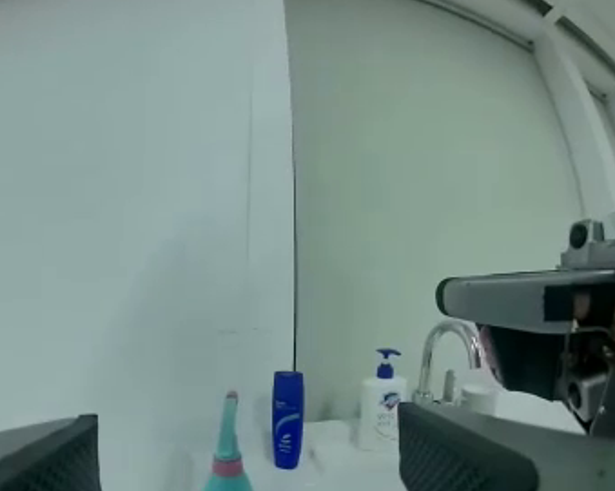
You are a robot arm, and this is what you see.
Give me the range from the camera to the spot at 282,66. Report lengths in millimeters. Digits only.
652

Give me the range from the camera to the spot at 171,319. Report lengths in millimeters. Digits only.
471

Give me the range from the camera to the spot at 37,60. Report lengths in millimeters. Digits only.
500

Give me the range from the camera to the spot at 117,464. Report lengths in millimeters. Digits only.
340

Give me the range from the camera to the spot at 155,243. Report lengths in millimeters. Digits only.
492

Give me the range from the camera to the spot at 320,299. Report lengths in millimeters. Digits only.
694

